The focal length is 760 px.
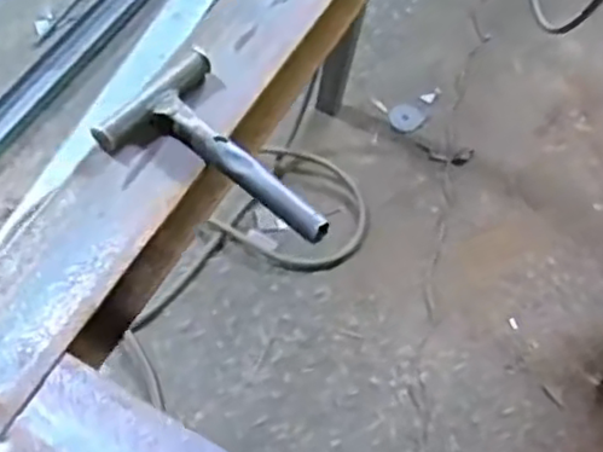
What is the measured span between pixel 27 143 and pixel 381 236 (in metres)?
0.781

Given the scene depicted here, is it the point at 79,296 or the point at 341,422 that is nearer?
the point at 79,296

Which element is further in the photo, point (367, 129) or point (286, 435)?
point (367, 129)

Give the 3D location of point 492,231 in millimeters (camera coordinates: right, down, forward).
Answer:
(401, 11, 1627)

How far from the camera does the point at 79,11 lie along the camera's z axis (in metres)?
1.858

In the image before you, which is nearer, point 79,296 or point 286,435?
point 79,296

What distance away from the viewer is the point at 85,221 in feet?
2.224

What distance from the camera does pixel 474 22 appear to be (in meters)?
1.995

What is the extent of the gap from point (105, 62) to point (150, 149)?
1.108m

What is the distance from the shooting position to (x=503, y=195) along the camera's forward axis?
5.455 ft

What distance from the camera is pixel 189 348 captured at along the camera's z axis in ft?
4.693

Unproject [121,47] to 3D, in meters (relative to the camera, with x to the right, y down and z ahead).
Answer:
(-0.419, -0.415, 1.764)

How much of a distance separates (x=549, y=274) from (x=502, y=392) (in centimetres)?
31.9

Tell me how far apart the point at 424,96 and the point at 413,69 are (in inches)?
3.08

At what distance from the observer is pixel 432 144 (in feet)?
5.637

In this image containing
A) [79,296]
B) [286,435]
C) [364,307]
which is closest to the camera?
[79,296]

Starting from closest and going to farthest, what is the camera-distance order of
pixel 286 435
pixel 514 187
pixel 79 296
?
pixel 79 296 → pixel 286 435 → pixel 514 187

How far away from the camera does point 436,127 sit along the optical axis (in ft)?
5.708

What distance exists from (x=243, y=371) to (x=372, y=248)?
370 mm

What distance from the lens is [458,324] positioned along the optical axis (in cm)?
146.3

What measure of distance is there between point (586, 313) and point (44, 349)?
119.5 cm

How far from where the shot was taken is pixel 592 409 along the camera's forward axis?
4.684 feet

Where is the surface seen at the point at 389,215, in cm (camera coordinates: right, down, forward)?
(18.4, -2.2, 161.1)
